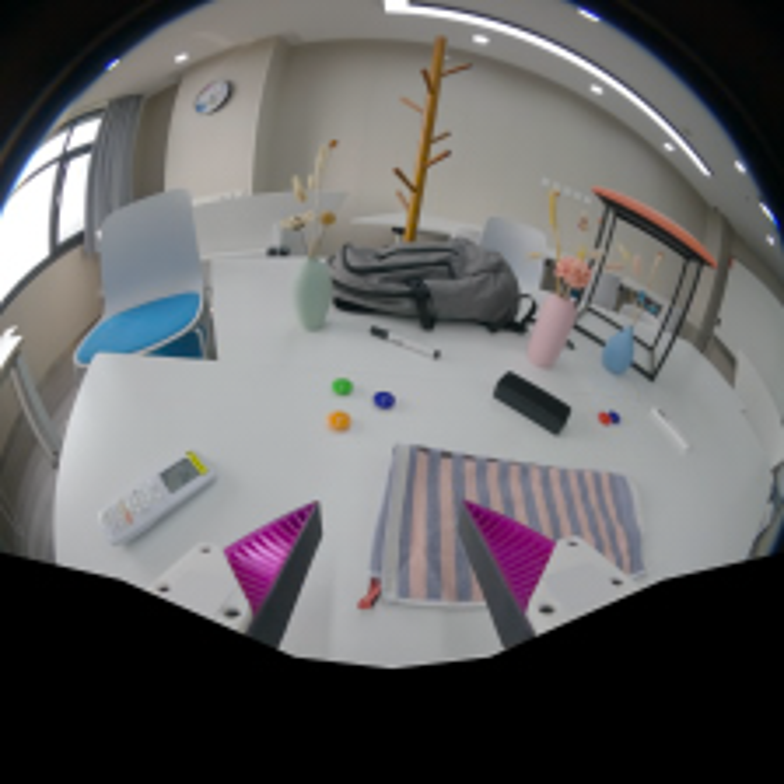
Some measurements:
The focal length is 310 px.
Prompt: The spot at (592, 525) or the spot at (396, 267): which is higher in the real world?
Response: The spot at (396, 267)

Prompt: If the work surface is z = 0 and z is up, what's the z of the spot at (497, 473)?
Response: 20 millimeters

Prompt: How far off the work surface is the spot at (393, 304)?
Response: 41 millimeters

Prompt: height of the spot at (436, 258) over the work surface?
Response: 134 millimeters

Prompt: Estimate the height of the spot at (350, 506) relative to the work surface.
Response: 0 millimeters

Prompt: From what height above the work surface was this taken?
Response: 291 millimeters

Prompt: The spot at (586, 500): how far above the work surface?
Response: 21 millimeters

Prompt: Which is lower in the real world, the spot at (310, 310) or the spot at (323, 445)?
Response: The spot at (323, 445)

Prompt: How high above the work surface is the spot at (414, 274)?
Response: 101 millimeters

